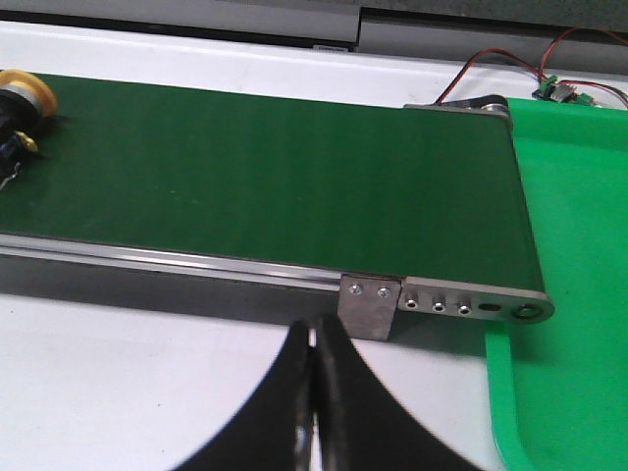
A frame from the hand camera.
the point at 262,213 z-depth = 29.1 centimeters
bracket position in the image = 370,305
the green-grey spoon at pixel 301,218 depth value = not in the image
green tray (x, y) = 578,244
